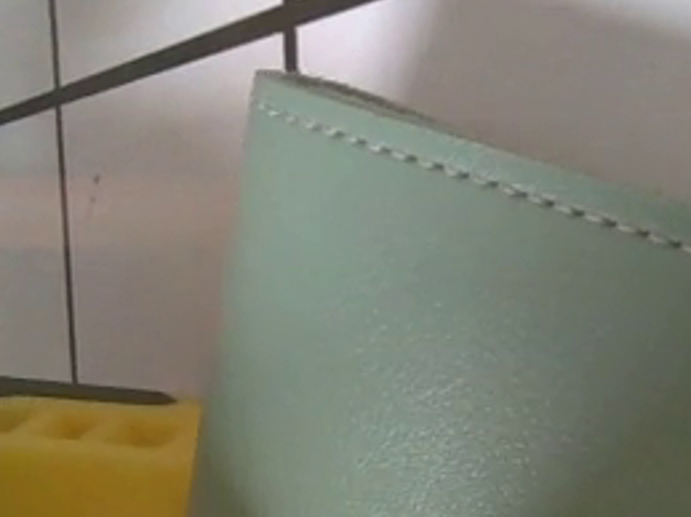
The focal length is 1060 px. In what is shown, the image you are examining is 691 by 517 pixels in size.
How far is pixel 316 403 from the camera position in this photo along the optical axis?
0.111 m

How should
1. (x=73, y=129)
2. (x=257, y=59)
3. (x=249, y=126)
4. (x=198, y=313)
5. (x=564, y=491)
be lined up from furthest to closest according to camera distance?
1. (x=73, y=129)
2. (x=198, y=313)
3. (x=257, y=59)
4. (x=249, y=126)
5. (x=564, y=491)

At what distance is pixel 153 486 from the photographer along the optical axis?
14.7 centimetres

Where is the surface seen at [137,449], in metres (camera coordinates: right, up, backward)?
(-0.029, -0.027, -0.154)

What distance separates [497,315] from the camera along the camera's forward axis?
0.093 metres

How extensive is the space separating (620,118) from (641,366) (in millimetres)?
31

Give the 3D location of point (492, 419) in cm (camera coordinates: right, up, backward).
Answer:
(1.3, -1.5, -9.4)

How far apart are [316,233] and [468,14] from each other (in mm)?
35

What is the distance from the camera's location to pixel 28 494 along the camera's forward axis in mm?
153

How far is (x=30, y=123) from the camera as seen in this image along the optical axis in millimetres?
259

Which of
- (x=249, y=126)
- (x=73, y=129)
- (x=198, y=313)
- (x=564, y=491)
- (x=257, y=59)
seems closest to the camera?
(x=564, y=491)

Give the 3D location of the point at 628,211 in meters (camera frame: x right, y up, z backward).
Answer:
(0.023, 0.004, -0.084)

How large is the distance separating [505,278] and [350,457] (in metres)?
0.027

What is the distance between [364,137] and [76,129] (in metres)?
0.144

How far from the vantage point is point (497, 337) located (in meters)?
0.093

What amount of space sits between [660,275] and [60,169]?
7.26 inches

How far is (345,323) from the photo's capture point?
0.107 meters

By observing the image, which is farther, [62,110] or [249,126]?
[62,110]

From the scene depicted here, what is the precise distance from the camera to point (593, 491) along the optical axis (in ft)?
0.287

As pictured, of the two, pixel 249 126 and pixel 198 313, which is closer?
pixel 249 126

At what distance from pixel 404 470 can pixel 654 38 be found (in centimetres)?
4.9

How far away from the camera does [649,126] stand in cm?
10.2

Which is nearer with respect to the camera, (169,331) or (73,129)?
(169,331)
